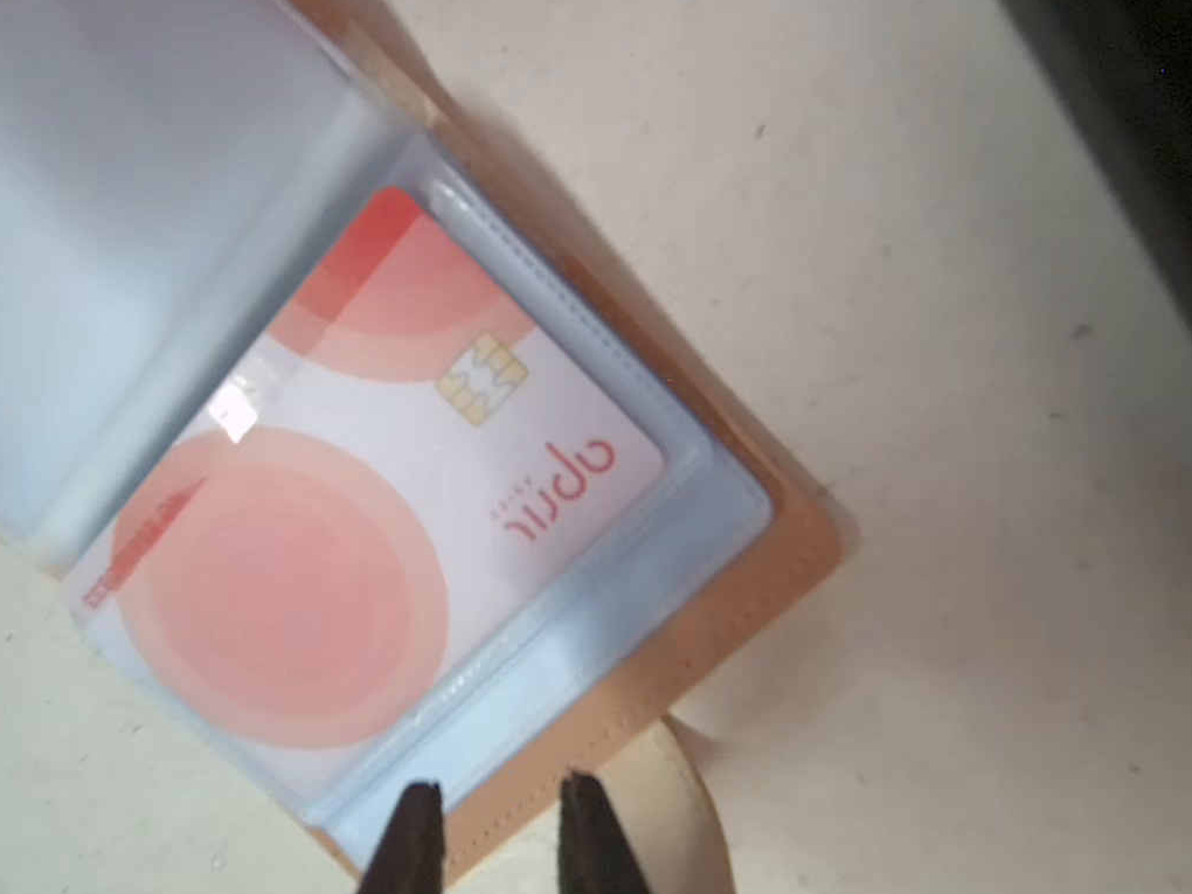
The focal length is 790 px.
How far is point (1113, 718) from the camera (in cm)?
11.5
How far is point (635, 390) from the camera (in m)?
0.110
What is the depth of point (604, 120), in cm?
10.9
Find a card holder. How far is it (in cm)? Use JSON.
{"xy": [97, 122], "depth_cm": 11.3}
